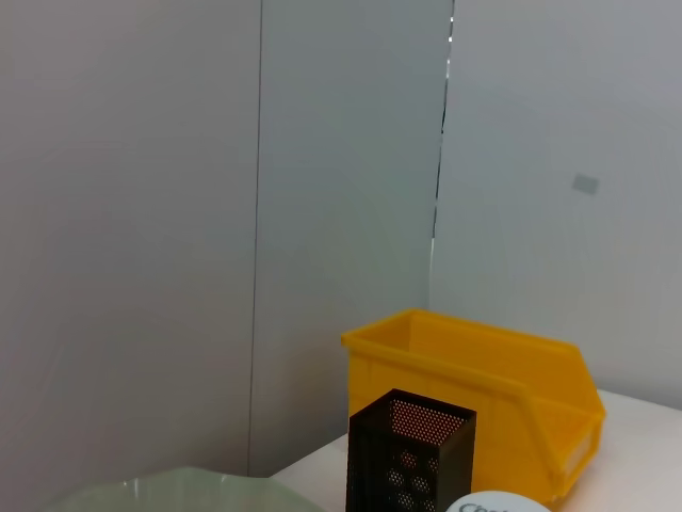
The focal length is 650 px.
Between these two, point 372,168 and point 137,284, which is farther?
point 372,168

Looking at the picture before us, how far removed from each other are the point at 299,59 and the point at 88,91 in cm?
23.4

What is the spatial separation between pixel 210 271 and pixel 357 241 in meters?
0.241

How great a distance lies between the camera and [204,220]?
545mm

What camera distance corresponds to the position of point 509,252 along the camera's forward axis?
893 mm

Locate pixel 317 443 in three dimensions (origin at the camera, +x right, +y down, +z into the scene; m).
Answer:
(-0.019, 0.210, 0.740)

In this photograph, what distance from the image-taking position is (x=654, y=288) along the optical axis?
0.814m

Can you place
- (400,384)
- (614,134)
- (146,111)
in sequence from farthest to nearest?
(614,134) > (400,384) > (146,111)

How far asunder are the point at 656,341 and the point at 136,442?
0.638 metres

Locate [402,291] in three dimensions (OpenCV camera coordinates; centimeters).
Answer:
(9.3, 4.5, 87.7)

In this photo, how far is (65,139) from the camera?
0.433m

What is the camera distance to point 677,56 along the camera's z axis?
76.0 centimetres

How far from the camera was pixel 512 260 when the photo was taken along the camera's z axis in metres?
0.893

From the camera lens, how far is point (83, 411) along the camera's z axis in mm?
479

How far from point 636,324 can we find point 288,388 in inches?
18.10

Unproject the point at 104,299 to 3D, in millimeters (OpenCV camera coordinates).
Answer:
(-167, 30, 477)

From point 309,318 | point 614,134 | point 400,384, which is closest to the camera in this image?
point 400,384

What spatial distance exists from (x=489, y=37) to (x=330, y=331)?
44.3 cm

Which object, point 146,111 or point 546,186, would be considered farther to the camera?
point 546,186

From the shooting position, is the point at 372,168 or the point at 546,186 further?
the point at 546,186

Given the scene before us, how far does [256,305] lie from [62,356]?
199 millimetres

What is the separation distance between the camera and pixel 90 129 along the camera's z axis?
44.7cm

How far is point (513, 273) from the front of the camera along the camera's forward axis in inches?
35.25
